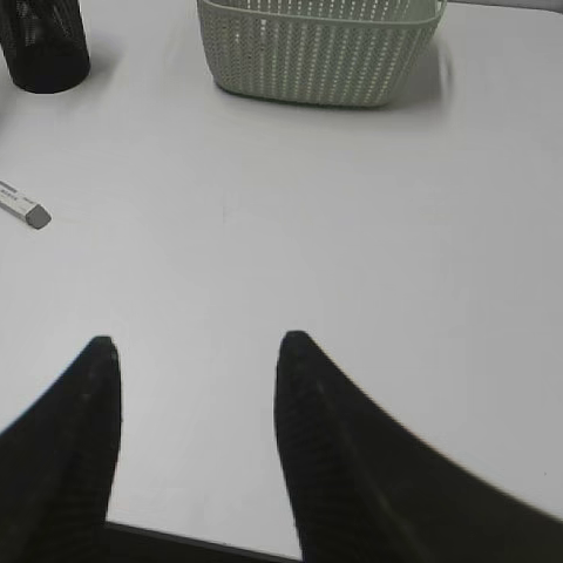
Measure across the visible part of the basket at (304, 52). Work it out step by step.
Real span: about 17.2 cm
Opposite edges: (205, 53), (420, 53)
Span in pixels = 420 - 205 = 215 px
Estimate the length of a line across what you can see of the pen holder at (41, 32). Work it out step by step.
Real span: about 7.1 cm
Opposite edges: (2, 50), (84, 34)
Span in pixels = sqrt((84 - 2)^2 + (50 - 34)^2) = 84 px
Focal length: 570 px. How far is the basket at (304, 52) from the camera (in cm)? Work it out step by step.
Distance from the camera = focal length * real span / span in pixels = 570 * 17.2 / 215 = 45.6 cm
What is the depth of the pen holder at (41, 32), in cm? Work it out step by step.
Distance from the camera = focal length * real span / span in pixels = 570 * 7.1 / 84 = 48.2 cm
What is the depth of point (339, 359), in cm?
35.7
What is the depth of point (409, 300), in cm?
38.2
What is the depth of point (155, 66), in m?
0.548
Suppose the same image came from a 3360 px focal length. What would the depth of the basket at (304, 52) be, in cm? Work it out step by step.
Distance from the camera = focal length * real span / span in pixels = 3360 * 17.2 / 215 = 268.8 cm
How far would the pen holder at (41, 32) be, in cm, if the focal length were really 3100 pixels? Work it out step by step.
Distance from the camera = focal length * real span / span in pixels = 3100 * 7.1 / 84 = 262.0 cm
